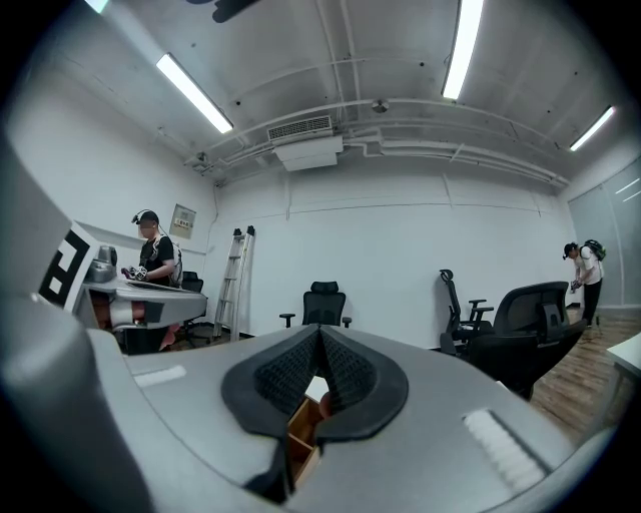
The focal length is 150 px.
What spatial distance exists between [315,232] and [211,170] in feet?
24.955

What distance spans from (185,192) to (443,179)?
44.904 ft

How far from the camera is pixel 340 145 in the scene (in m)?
5.443

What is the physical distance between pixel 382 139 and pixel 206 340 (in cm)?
1158.9

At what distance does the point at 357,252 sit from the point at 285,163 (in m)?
5.381

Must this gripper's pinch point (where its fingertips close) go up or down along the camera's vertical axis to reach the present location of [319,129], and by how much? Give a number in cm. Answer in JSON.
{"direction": "up", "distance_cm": 484.2}

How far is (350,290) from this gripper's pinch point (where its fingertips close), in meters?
6.202

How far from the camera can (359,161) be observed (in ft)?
22.913

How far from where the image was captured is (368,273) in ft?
19.459

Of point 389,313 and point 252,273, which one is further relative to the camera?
point 252,273

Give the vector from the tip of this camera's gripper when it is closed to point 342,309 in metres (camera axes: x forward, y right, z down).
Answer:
(4.821, 0.895, 1.782)

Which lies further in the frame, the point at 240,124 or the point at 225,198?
the point at 225,198

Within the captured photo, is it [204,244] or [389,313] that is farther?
[204,244]

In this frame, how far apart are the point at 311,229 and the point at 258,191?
429.9 cm

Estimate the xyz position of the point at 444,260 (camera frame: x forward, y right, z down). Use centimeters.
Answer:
(515.4, 528.3, 20.8)

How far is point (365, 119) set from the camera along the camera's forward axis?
5.099 m

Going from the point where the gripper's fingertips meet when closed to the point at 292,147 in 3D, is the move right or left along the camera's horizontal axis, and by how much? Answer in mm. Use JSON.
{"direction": "left", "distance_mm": 959}

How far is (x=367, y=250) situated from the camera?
6115mm

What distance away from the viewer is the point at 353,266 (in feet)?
20.184

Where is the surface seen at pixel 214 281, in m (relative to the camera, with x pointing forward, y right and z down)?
(7.809, -5.854, 1.515)

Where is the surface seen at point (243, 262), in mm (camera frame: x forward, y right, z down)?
(6960, -3489, 342)

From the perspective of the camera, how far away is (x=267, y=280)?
7097 mm

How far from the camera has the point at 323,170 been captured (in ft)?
24.357

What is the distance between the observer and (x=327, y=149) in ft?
18.727

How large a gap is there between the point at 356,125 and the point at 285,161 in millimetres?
3585
